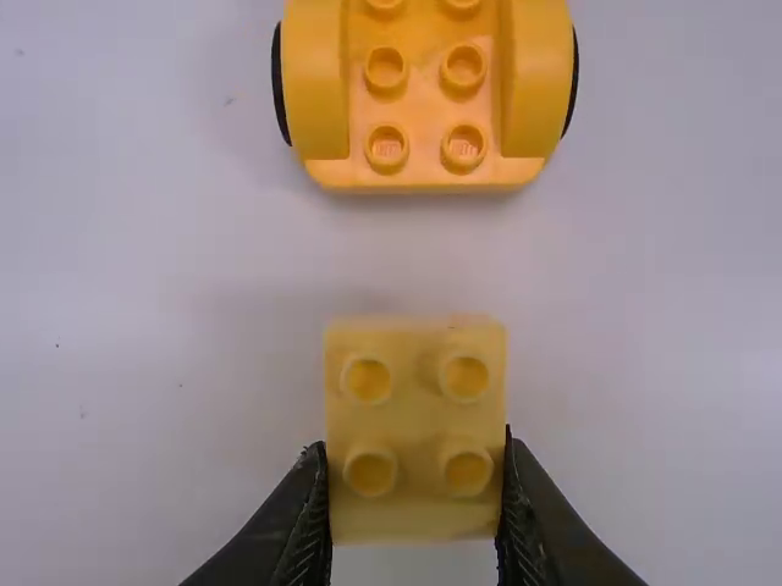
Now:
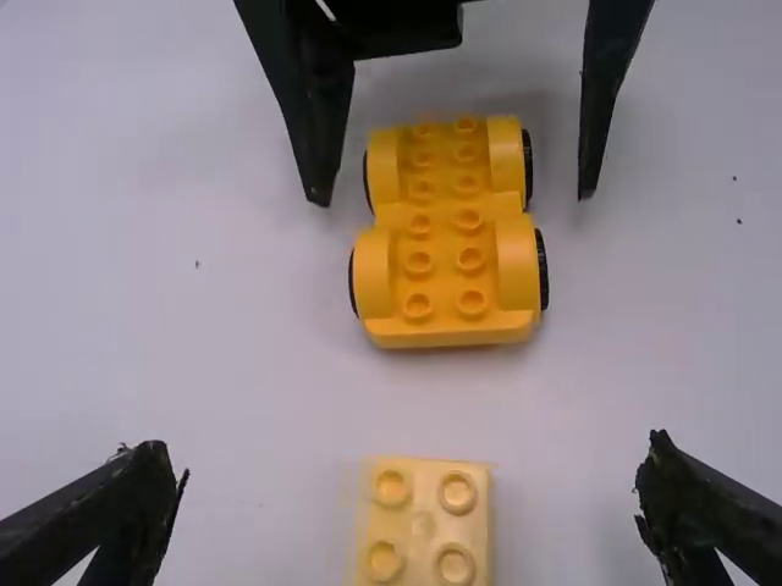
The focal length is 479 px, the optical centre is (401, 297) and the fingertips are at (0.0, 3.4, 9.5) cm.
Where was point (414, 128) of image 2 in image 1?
out of view
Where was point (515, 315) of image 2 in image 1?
[520, 164]
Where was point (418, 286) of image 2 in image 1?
[385, 109]
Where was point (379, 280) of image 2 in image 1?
[327, 99]
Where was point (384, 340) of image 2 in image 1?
[333, 188]
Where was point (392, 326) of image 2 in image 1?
[347, 172]
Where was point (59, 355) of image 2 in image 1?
out of view
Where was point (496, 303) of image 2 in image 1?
[498, 145]
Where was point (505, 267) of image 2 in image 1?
[523, 97]
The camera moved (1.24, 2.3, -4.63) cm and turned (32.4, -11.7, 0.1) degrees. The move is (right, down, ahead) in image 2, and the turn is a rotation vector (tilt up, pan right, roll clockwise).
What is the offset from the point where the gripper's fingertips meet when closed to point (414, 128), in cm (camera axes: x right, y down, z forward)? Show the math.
Same point in image 1: out of view, so can't triangulate
Estimated depth ≈ 18.5 cm
Right of the camera = (x - centre x) × depth / focal length = (414 - 401) × 18.5 / 479 = 0.5 cm
Down from the camera = (y - centre y) × depth / focal length = (128 - 297) × 18.5 / 479 = -6.5 cm
From the fingertips = (right, down, depth) - fingertips = (0.5, -6.5, 18.5) - (0.0, 3.4, 9.5) = (0.5, -9.9, 9.0) cm
If I closed now, would that point be between the fingertips? no
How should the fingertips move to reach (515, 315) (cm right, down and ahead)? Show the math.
Same point in image 1: (520, 164)
Lens distortion: small
Corrected for the turn = (520, 164) rotated by (-32.4, 11.7, -0.1) degrees = (635, 444)
Parallax in y = 444 - 315 = 129 px
Pixels from centre = 444 - 297 = 147 px
Depth = (focal length × move down - pixels from centre × move ahead) / parallax = (479 × 2.3 - 147 × (-4.63)) / 129 = (1101.7 - (-680.61)) / 129 = 1782.31 / 129 = 13.8 cm
Right of the camera = (x - centre x) × depth / focal length = (515 - 401) × 13.8 / 479 = 3.3 cm
Down from the camera = (y - centre y) × depth / focal length = (315 - 297) × 13.8 / 479 = 0.5 cm
From the fingertips = (right, down, depth) - fingertips = (3.3, 0.5, 13.8) - (0.0, 3.4, 9.5) = (3.3, -2.9, 4.3) cm
If I closed now, would that point be between the fingertips? no
